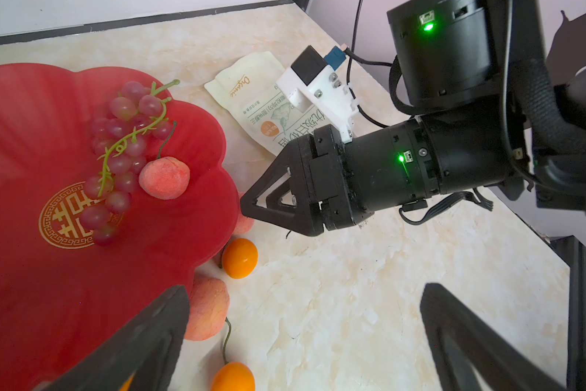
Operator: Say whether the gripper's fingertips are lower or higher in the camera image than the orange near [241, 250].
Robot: In the camera image, the gripper's fingertips appear lower than the orange near [241, 250].
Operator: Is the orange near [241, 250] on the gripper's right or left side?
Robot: Left.
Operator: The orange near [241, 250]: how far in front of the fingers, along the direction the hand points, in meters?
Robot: Around 0.104m to go.
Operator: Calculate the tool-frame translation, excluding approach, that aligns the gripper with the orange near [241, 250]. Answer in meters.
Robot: The gripper should go 0.053m left and 0.080m down.
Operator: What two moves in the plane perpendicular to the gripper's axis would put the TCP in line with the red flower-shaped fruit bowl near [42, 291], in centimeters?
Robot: It's 19.4cm left and 7.9cm down.
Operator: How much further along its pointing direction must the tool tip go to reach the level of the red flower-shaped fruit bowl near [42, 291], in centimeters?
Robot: Approximately 6.6cm.
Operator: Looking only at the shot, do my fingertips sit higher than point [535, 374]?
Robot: Yes.
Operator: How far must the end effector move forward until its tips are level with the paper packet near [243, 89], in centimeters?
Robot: Approximately 28.3cm.
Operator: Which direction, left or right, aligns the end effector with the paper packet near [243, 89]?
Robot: Left!
